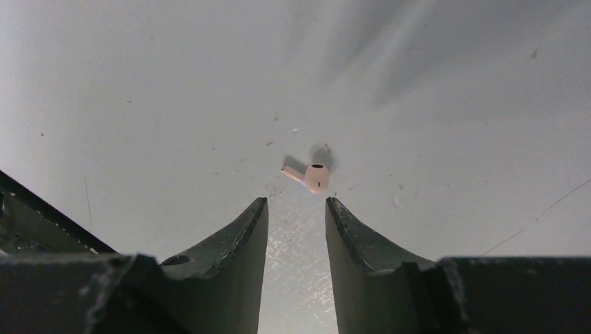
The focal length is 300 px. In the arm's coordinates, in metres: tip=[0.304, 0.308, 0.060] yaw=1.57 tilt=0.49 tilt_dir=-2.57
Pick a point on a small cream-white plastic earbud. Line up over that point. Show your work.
Small cream-white plastic earbud: at (313, 179)
Where the gripper would land: (315, 168)
Offset right in the picture ≈ -0.001 m
Offset up in the picture ≈ -0.006 m
Picture right, in the arm's axes = (cos(yaw), sin(yaw)) = (cos(1.57), sin(1.57)) = (0.001, 1.000)
Picture up, in the arm's axes = (-sin(yaw), cos(yaw)) = (-1.000, 0.001)
Move = offset right × picture right + offset up × picture up = -0.001 × (0.001, 1.000) + (-0.006) × (-1.000, 0.001) = (0.006, -0.001) m
Target = tip + move = (0.304, 0.308) + (0.006, -0.001) = (0.310, 0.307) m
Length of the move = √(0.006² + (-0.001)²) = 0.006 m
Lined up already (within 0.02 m)? 0.006 < 0.02, so yes
